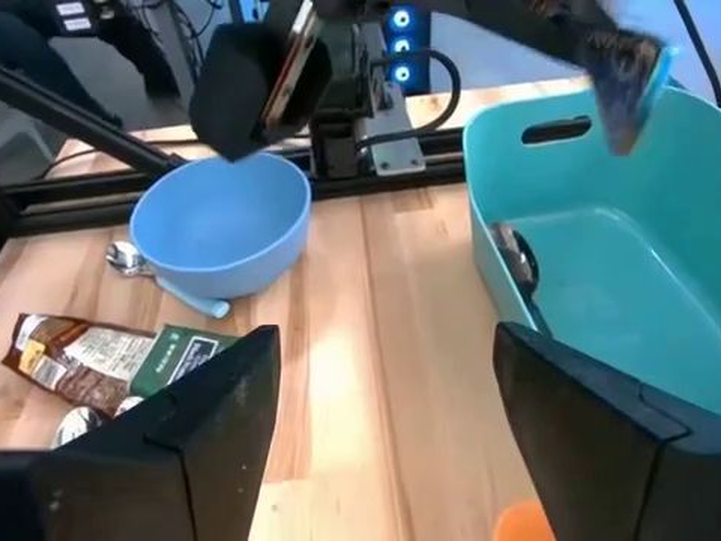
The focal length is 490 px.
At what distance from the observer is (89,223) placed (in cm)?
50.1

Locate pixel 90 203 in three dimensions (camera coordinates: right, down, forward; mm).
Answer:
(-280, -69, 500)

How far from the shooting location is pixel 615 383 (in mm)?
75

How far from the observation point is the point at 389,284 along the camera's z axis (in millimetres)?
422

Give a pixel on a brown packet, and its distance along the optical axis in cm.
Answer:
(99, 361), 37.7 cm

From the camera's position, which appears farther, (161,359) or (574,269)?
(574,269)

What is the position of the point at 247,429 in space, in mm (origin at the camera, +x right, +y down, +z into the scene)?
(-19, 26, 81)

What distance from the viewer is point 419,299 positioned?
0.41m

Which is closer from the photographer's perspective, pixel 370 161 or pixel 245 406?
pixel 245 406

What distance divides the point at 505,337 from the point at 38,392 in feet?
1.31

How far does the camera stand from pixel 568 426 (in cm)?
7.8

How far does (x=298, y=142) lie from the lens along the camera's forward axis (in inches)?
22.40

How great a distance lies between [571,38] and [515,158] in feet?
0.93

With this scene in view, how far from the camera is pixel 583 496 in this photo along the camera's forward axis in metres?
0.07

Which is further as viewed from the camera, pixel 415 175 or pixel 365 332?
pixel 415 175

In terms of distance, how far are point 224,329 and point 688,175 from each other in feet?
1.28

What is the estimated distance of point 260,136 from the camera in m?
0.17

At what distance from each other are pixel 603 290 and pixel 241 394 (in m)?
0.38
